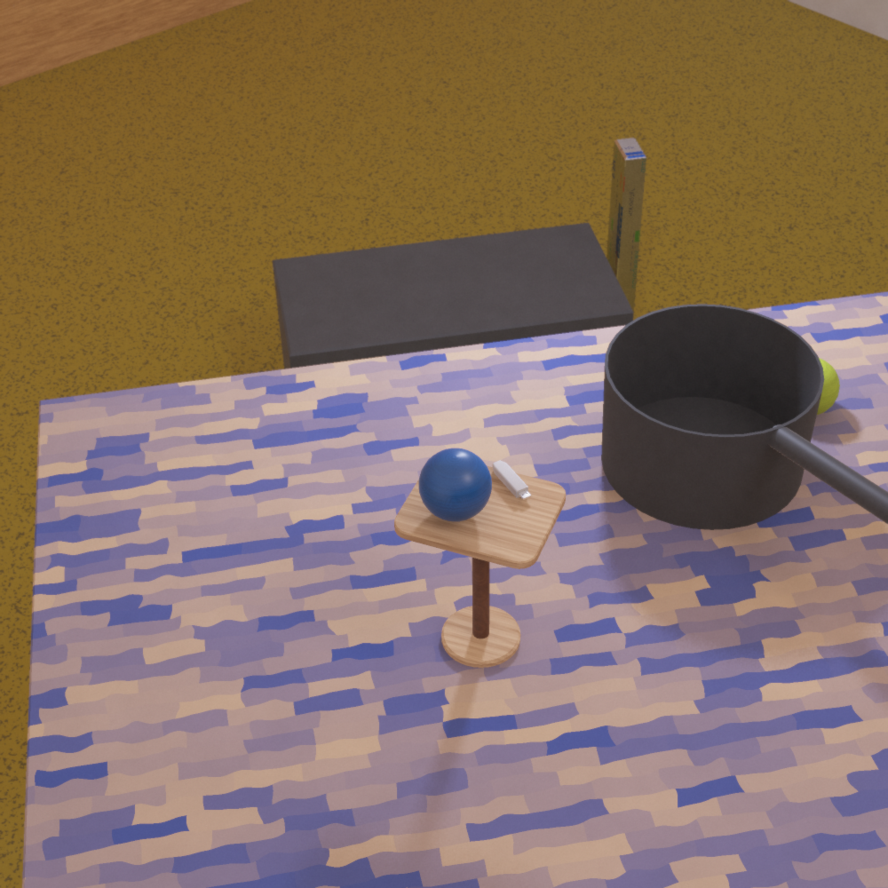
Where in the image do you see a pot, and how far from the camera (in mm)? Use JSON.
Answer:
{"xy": [723, 395], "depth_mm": 1474}

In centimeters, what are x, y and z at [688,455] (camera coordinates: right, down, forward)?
(21.6, 1.1, 128.7)

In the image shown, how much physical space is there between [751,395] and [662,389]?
0.09m

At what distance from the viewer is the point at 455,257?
275.5 cm

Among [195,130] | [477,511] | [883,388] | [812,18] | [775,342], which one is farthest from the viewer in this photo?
[812,18]

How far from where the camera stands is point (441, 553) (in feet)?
4.34

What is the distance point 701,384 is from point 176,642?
58.6 centimetres

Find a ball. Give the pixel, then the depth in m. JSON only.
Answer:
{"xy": [455, 484], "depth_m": 1.093}

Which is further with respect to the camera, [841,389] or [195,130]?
[195,130]

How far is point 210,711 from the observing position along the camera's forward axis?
1.19 metres

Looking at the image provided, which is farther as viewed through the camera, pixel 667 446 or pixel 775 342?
pixel 775 342

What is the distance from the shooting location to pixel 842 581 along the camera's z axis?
1289mm

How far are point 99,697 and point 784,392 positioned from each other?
0.70 metres

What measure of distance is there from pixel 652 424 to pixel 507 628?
0.22m

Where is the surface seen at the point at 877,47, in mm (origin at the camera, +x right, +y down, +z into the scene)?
(1246, -1139, 4175)

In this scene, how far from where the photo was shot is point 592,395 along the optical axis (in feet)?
4.90

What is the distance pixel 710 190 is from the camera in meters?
3.60

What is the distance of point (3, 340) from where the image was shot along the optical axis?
3.17 metres

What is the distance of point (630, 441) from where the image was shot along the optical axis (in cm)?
132.2
